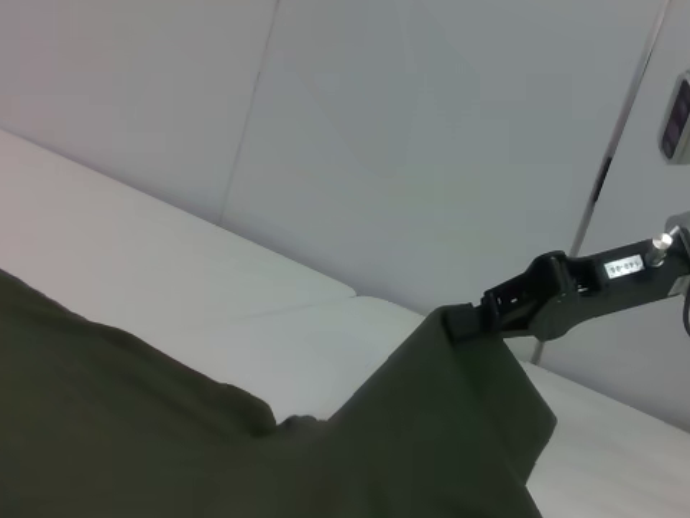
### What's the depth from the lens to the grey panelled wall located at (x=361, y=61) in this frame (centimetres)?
The grey panelled wall located at (x=361, y=61) sits about 90.1 cm away.

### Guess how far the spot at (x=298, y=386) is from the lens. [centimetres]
Its depth is about 59.8 cm.

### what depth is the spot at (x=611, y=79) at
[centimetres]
It's roughly 78.0 cm from the lens.

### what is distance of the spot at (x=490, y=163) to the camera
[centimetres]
Somewhere near 84.2 cm.

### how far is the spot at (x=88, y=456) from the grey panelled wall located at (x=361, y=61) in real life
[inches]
About 22.9 in apart.

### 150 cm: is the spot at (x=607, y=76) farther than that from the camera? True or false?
false

